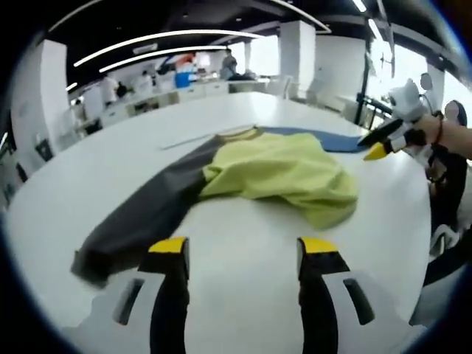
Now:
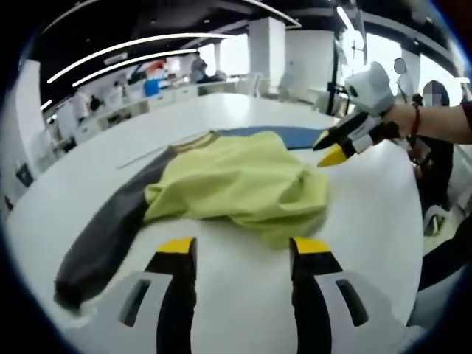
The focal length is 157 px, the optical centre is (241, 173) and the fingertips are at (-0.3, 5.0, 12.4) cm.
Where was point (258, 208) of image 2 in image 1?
[313, 189]
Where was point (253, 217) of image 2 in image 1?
[309, 196]
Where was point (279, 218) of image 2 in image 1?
[326, 200]
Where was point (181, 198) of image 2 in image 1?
[240, 178]
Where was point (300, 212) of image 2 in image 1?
[340, 198]
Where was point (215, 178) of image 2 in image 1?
[276, 164]
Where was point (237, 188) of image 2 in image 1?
[295, 173]
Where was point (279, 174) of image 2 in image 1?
[325, 167]
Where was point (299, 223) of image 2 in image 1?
[338, 207]
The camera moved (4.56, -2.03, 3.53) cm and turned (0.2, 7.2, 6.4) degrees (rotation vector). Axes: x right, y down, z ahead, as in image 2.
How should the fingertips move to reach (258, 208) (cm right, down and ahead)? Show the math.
In image 1: (313, 189)
Lens distortion: too large to triangulate
Depth ~ 13.4 cm
Right of the camera = (x - centre x) * depth / focal length = (258 - 241) * 13.4 / 157 = 1.5 cm
Down from the camera = (y - centre y) * depth / focal length = (208 - 173) * 13.4 / 157 = 3.0 cm
Offset = (right, down, depth) - fingertips = (1.5, 3.0, 13.4) - (-0.3, 5.0, 12.4) = (1.8, -2.0, 1.0) cm
If I closed now, would that point be between the fingertips? no
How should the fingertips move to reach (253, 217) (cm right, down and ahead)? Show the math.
In image 1: (309, 196)
Lens distortion: too large to triangulate
Depth ~ 13.6 cm
Right of the camera = (x - centre x) * depth / focal length = (253 - 241) * 13.6 / 157 = 1.0 cm
Down from the camera = (y - centre y) * depth / focal length = (217 - 173) * 13.6 / 157 = 3.8 cm
Offset = (right, down, depth) - fingertips = (1.0, 3.8, 13.6) - (-0.3, 5.0, 12.4) = (1.3, -1.2, 1.2) cm
If I closed now, would that point be between the fingertips? maybe
